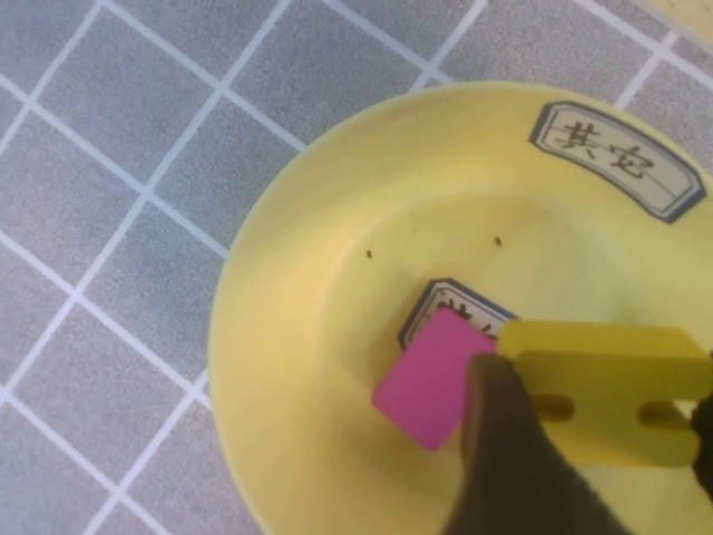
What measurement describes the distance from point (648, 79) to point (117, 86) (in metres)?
0.15

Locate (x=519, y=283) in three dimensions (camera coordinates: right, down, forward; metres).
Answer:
(0.047, 0.002, 0.185)

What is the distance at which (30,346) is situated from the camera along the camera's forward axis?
0.21m

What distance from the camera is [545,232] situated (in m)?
0.18

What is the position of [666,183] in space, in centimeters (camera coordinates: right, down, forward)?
(6.9, -2.0, 14.8)

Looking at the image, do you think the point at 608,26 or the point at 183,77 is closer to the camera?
the point at 608,26

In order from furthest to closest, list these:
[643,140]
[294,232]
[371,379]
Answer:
1. [371,379]
2. [294,232]
3. [643,140]

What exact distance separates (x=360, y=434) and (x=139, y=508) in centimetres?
7.3

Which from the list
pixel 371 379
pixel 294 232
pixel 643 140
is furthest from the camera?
pixel 371 379

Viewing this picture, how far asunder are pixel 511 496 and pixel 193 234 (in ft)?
0.49

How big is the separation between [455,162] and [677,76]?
2.50 inches

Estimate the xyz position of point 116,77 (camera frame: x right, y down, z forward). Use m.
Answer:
(-0.071, -0.061, 0.207)

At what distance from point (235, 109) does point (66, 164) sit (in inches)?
2.23

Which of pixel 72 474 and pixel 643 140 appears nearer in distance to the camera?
pixel 643 140

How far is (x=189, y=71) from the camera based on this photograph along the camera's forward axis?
0.667 ft

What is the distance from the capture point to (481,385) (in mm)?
102

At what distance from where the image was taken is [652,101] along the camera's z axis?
180mm

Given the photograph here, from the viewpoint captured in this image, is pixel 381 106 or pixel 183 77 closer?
pixel 381 106

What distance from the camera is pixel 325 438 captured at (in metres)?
0.18

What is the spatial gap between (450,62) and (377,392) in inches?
3.70

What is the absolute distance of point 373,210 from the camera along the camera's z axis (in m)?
0.18

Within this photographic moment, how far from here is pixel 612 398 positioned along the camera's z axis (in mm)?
114

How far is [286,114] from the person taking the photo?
0.20 meters
